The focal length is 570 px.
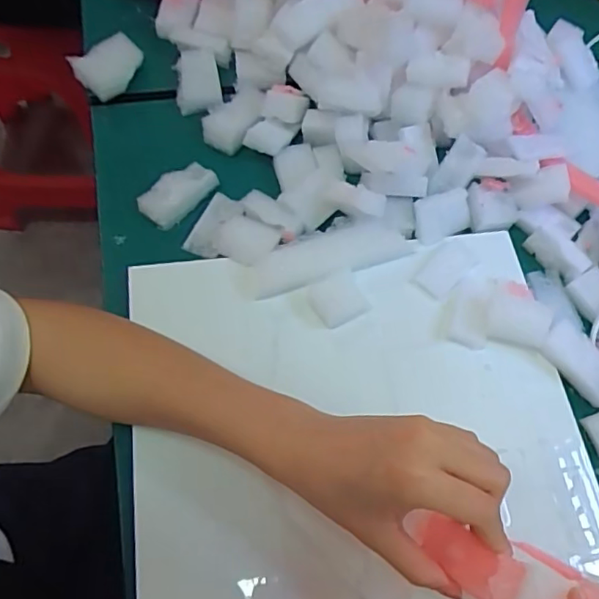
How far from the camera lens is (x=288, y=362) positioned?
0.414 m

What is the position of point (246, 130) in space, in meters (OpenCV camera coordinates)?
(-0.041, -0.137, 0.474)

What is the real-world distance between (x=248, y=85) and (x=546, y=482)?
39.7cm

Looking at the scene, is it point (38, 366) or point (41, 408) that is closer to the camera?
point (38, 366)

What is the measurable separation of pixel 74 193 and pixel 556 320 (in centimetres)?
104.0

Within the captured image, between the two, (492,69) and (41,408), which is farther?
(41,408)

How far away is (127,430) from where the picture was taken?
376 mm

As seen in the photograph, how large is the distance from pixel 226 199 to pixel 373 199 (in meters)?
0.121

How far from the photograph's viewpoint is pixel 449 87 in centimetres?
46.3

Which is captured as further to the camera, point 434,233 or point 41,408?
point 41,408

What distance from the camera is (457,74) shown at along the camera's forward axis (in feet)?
1.529

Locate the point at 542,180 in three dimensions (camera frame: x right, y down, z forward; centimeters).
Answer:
(19.9, -9.7, 45.2)

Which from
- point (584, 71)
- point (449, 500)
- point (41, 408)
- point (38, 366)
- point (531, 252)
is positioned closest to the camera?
point (449, 500)

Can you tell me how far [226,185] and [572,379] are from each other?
0.307 m

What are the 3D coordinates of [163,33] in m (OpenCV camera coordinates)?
(-0.120, -0.238, 0.536)

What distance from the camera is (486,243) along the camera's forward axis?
1.479ft

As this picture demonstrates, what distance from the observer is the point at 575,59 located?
51.8cm

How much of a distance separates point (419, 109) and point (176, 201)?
0.687 ft

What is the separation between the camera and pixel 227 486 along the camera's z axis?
1.169ft

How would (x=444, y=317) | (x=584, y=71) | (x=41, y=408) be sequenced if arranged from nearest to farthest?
1. (x=444, y=317)
2. (x=584, y=71)
3. (x=41, y=408)

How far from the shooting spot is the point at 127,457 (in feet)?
1.228

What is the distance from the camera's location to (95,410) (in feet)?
1.180

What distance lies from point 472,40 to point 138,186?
0.969ft
